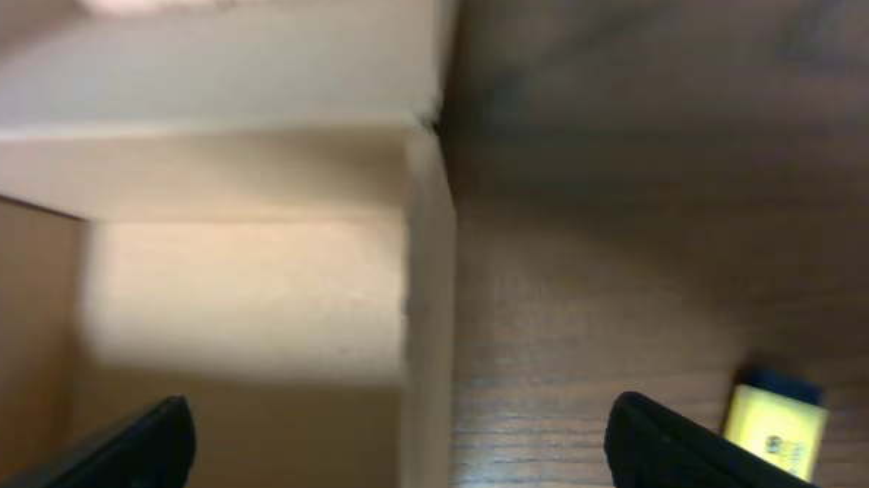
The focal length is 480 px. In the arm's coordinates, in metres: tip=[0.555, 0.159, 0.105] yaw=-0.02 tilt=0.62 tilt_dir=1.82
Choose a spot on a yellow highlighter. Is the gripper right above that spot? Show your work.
Yellow highlighter: pixel (776, 420)
Spot straight below the gripper: (445, 382)
Offset right in the image ≈ 0.116 m
Offset up in the image ≈ -0.010 m
Image right, in the arm's axes = (cos(yaw), sin(yaw)) = (cos(-0.02), sin(-0.02)) = (1.000, -0.020)
Image up, in the arm's axes = (-sin(yaw), cos(yaw)) = (0.020, 1.000)
Move = offset right × image right + offset up × image up = 0.116 × (1.000, -0.020) + (-0.010) × (0.020, 1.000) = (0.116, -0.012) m
Target = tip + move = (0.555, 0.159) + (0.116, -0.012) = (0.671, 0.147) m
Distance to move = √(0.116² + (-0.012)²) = 0.117 m
Lined up (within 0.02 m)? 0.117 ≥ 0.02, so no
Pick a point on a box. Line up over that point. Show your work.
Box: pixel (193, 216)
Spot straight below the gripper: (445, 382)
Offset right in the image ≈ -0.115 m
Offset up in the image ≈ 0.073 m
Image right, in the arm's axes = (cos(yaw), sin(yaw)) = (cos(-0.02), sin(-0.02)) = (1.000, -0.020)
Image up, in the arm's axes = (-sin(yaw), cos(yaw)) = (0.020, 1.000)
Move = offset right × image right + offset up × image up = -0.115 × (1.000, -0.020) + 0.073 × (0.020, 1.000) = (-0.114, 0.075) m
Target = tip + move = (0.555, 0.159) + (-0.114, 0.075) = (0.441, 0.234) m
Distance to move = √((-0.114)² + 0.075²) = 0.136 m
Lined up before moving (within 0.02 m)? 0.136 ≥ 0.02, so no
